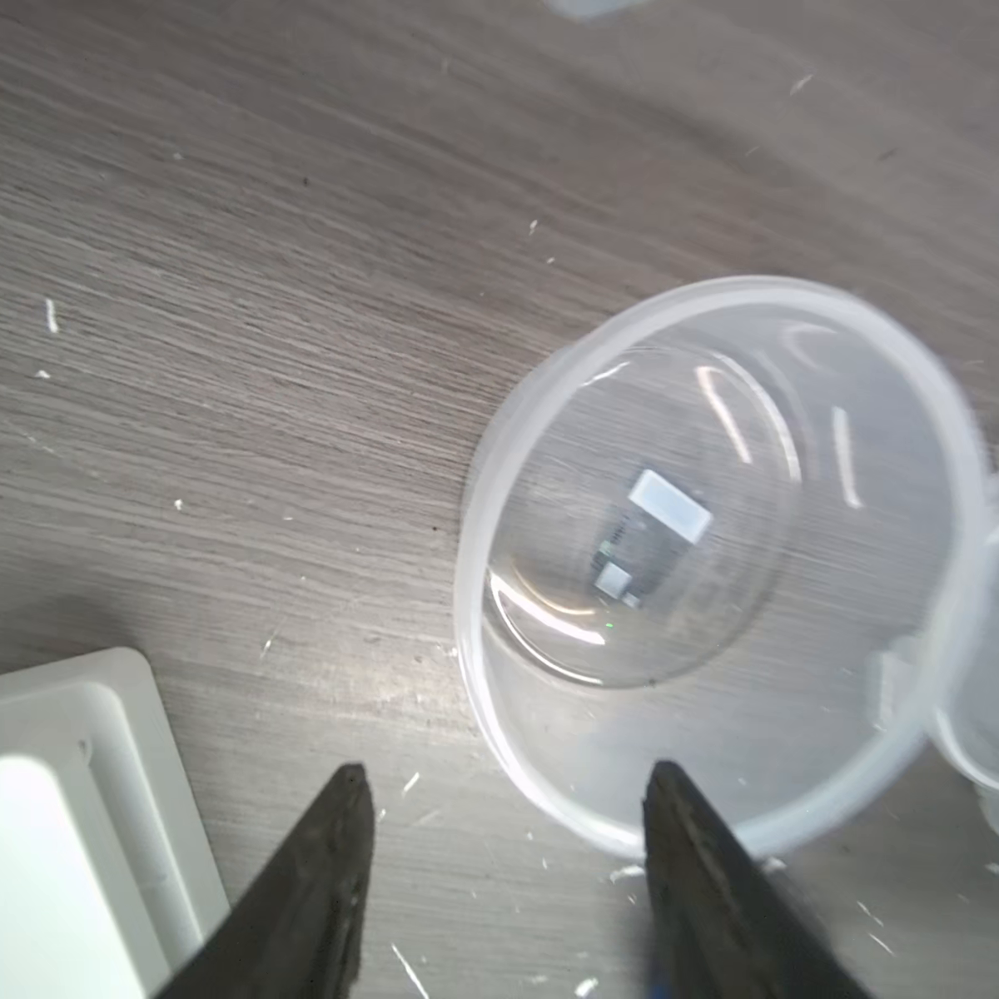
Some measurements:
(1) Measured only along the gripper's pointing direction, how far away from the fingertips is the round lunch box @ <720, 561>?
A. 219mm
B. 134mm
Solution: B. 134mm
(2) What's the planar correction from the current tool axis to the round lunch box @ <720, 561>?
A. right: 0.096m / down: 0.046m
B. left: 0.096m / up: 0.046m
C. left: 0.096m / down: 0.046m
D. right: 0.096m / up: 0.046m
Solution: A. right: 0.096m / down: 0.046m
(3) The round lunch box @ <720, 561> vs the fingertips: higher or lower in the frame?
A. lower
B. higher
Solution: B. higher
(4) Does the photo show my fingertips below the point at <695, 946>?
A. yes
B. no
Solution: B. no
